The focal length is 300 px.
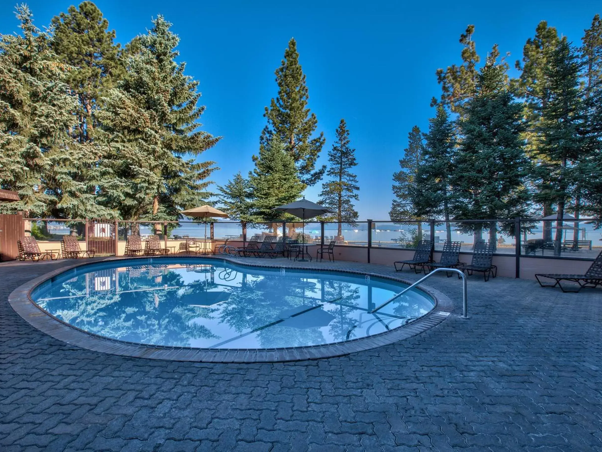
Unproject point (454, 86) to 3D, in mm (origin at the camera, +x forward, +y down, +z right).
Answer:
(19990, -9515, 10526)

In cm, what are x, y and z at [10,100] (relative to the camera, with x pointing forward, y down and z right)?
(1510, -611, -1407)

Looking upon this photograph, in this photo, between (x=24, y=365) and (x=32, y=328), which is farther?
(x=32, y=328)

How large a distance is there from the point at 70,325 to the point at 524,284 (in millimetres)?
8649

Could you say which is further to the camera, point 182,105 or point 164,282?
point 182,105

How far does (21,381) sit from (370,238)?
9.72 m

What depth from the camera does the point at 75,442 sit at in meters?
1.74

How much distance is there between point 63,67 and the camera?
16.7 m

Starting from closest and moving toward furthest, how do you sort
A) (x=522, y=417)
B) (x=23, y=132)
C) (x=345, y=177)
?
(x=522, y=417)
(x=23, y=132)
(x=345, y=177)

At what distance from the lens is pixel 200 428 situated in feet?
6.10

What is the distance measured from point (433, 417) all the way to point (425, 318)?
241cm

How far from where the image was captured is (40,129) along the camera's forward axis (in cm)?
1551

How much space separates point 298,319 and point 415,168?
78.7 feet

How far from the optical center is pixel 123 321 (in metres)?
5.45

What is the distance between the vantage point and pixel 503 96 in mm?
14076

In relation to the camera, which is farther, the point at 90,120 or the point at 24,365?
the point at 90,120

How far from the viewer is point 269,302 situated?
656 cm

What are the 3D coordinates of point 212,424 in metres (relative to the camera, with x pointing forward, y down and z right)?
(1.90, 1.24, -0.55)

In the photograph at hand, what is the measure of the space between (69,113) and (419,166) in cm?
1885

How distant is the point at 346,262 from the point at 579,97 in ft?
43.8

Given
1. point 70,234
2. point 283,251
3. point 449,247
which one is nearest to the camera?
point 449,247

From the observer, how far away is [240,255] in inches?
537

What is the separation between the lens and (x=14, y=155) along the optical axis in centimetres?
1494
